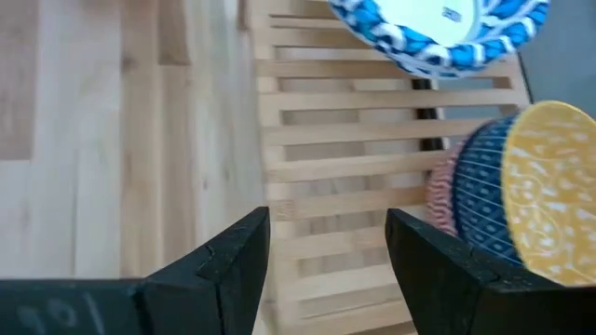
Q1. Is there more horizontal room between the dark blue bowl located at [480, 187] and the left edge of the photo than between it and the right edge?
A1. yes

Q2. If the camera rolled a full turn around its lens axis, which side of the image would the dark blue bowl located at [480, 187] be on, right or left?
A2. right

